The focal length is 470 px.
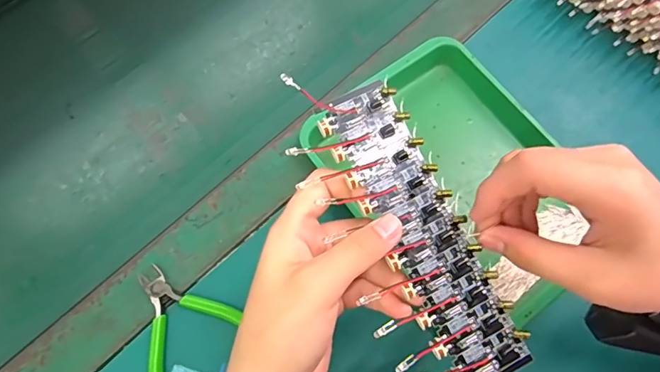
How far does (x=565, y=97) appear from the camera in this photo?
1.343 feet

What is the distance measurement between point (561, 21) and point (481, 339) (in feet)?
1.092

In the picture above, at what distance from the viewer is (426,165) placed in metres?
0.247

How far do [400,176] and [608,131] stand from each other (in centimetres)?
24.9

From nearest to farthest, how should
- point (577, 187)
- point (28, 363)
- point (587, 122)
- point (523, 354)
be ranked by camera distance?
1. point (577, 187)
2. point (523, 354)
3. point (28, 363)
4. point (587, 122)

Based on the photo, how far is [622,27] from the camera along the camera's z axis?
400mm

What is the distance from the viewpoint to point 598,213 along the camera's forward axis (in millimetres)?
200

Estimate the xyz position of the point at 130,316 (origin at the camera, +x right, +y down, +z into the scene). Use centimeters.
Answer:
(-14.7, 9.6, 34.9)

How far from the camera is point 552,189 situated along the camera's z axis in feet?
0.665

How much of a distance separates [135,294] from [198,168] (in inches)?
4.50

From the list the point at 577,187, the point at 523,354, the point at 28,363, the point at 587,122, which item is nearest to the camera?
the point at 577,187

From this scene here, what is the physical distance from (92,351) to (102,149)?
168 mm

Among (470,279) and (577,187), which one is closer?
(577,187)

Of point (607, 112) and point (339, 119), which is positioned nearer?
point (339, 119)

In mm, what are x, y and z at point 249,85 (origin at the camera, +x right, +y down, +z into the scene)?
(-74, -92, 430)

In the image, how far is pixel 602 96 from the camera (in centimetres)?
40.9

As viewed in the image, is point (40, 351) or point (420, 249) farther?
point (40, 351)

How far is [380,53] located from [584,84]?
0.183m

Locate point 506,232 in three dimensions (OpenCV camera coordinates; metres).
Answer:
(0.088, 0.023, 0.233)

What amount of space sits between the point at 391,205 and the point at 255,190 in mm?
164

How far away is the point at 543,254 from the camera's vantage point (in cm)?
22.1

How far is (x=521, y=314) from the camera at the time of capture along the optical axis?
32.2cm

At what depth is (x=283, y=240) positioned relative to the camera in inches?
9.04
